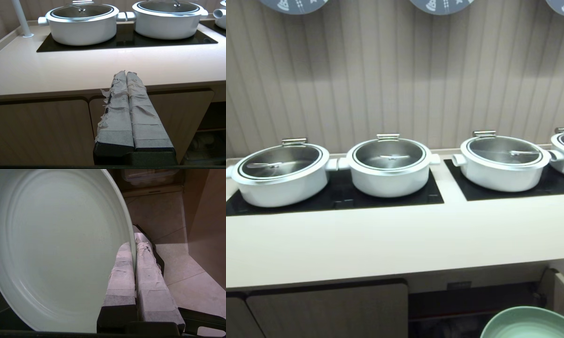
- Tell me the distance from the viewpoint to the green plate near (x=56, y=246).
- 186 mm
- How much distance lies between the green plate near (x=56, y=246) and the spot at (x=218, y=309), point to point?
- 1212 mm
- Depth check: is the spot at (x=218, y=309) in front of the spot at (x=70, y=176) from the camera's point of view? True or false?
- false
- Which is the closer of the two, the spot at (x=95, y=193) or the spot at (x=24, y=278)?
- the spot at (x=95, y=193)
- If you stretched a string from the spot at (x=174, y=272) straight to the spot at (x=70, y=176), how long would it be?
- 1062 mm
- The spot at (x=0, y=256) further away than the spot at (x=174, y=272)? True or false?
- false
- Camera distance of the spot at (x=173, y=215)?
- 1018 mm
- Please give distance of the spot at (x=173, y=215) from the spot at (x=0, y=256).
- 1024 mm
